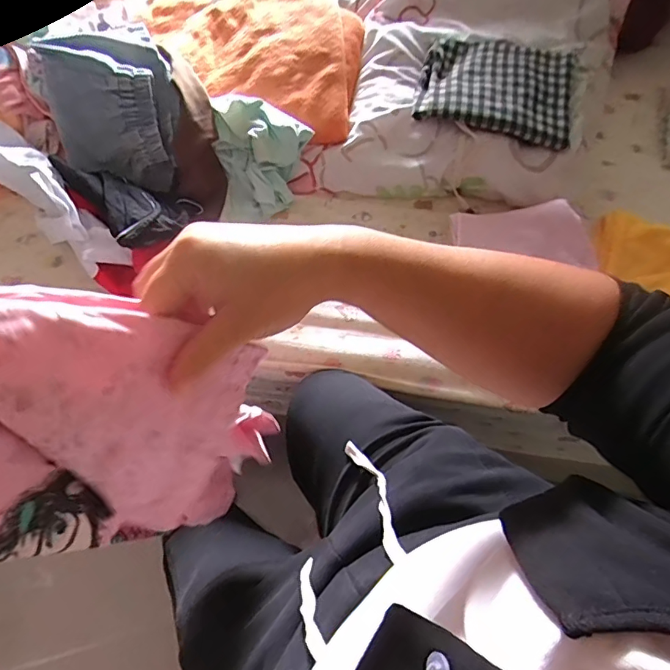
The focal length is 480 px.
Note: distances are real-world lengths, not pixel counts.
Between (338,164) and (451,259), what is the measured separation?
507 millimetres

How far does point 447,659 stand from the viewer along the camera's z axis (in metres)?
0.202

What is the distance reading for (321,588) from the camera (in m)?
0.398

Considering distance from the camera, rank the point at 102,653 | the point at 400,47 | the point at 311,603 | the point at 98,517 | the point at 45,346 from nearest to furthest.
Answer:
1. the point at 45,346
2. the point at 98,517
3. the point at 311,603
4. the point at 400,47
5. the point at 102,653

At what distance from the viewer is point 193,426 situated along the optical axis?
293 millimetres

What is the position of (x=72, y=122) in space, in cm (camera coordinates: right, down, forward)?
(-37.8, -30.6, 70.4)

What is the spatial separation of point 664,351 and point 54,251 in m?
0.764

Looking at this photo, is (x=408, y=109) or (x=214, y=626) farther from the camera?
(x=408, y=109)

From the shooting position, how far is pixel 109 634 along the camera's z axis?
1.545 metres

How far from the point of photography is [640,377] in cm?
26.5

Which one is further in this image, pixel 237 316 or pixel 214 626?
pixel 214 626

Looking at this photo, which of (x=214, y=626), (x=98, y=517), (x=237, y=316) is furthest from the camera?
(x=214, y=626)

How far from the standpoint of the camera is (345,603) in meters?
0.354

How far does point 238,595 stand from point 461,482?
257 millimetres

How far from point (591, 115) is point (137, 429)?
2.778 feet

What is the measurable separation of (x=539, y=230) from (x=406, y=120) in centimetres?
25.4

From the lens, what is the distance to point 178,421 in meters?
0.285

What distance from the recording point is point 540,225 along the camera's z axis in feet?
2.137

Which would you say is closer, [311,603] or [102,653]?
[311,603]

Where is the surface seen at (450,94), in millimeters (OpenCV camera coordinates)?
(165, -344, 693)

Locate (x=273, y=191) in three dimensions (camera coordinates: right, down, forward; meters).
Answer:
(-0.091, -0.213, 0.719)

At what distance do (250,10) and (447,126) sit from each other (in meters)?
0.389

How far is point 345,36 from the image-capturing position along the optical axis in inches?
31.07
